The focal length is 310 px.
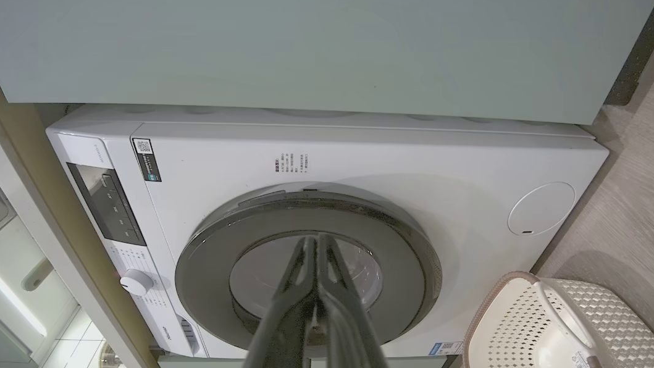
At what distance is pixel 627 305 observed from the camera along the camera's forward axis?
1.437ft

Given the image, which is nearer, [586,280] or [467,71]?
[467,71]

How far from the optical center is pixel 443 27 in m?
0.345

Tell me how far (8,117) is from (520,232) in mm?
804

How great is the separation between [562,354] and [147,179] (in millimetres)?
773

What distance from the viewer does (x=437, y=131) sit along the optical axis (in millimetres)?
432

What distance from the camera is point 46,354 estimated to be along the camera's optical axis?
127.5 centimetres

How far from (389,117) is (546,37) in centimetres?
20.0

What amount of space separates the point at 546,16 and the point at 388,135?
21.9 centimetres

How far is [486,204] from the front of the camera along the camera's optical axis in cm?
49.1

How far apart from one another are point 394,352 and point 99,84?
2.677 feet

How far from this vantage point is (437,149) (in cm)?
42.4

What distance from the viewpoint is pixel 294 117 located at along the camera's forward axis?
0.422 meters

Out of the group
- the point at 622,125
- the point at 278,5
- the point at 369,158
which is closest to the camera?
the point at 278,5

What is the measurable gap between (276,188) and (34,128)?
14.25 inches

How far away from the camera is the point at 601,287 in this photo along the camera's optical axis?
1.495ft

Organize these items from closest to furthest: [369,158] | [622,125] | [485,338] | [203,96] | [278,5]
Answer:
1. [278,5]
2. [203,96]
3. [369,158]
4. [622,125]
5. [485,338]

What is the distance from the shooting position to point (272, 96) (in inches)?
14.55

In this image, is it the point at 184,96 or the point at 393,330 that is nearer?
the point at 184,96

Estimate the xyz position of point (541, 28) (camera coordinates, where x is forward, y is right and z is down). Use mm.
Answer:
(355, 247, -179)

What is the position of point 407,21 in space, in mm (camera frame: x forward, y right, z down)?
(338, 88, -178)

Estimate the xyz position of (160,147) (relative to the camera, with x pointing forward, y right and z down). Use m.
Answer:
(0.403, -0.227, -0.049)

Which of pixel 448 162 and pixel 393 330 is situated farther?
pixel 393 330
